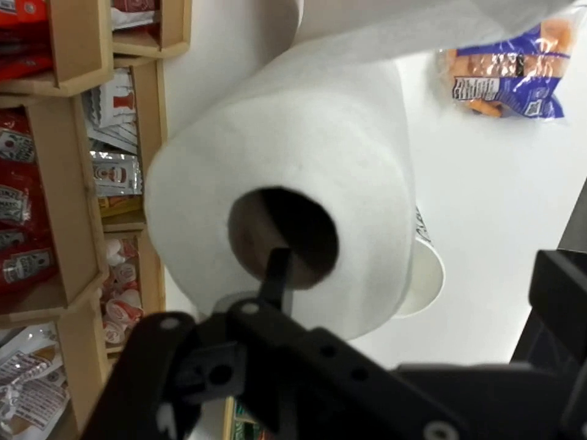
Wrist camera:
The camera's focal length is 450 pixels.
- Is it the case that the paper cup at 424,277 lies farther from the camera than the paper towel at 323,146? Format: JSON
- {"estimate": true}
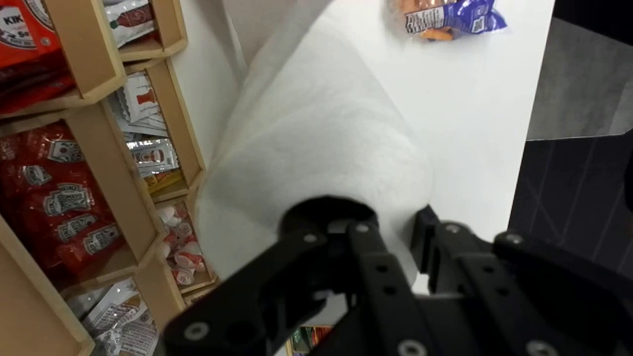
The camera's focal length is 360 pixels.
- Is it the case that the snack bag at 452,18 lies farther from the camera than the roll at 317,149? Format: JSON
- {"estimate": true}
